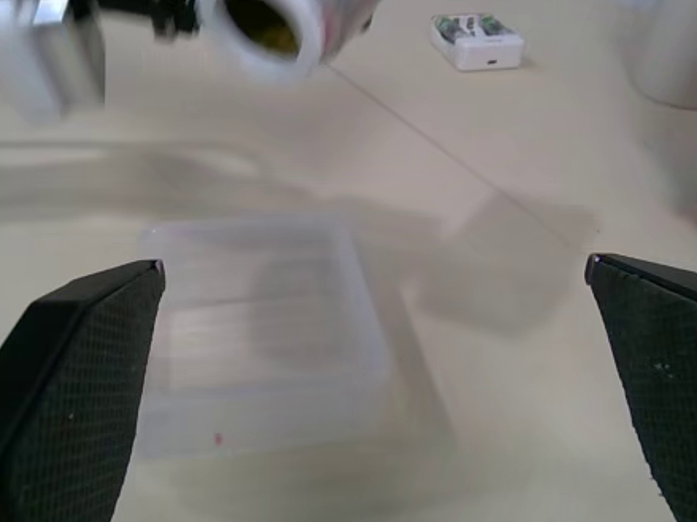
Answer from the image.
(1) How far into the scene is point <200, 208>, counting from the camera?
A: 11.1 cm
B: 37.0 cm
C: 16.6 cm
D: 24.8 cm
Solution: B: 37.0 cm
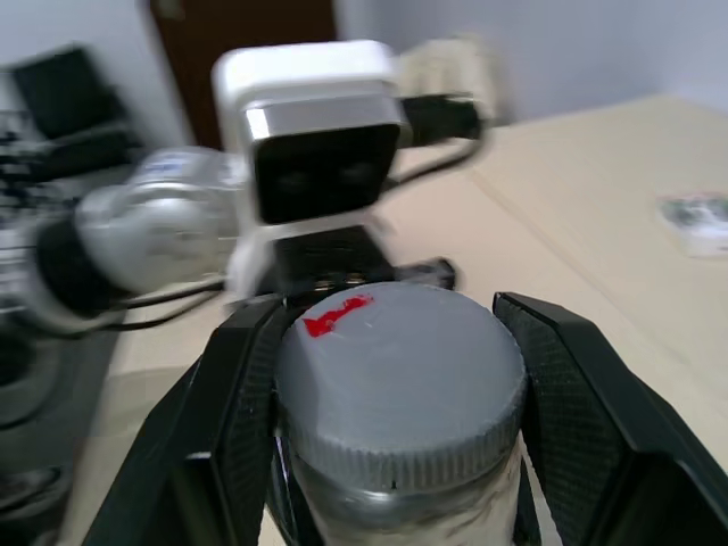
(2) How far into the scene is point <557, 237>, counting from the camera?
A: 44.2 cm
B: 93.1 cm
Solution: A: 44.2 cm
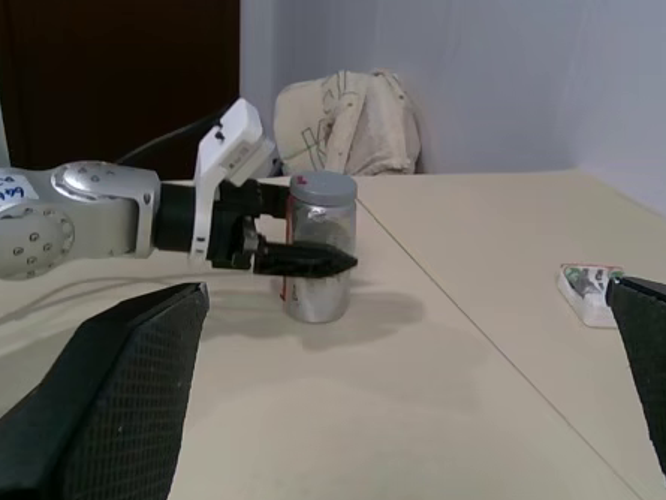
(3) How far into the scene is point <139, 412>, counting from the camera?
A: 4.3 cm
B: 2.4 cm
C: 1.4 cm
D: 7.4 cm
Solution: D: 7.4 cm
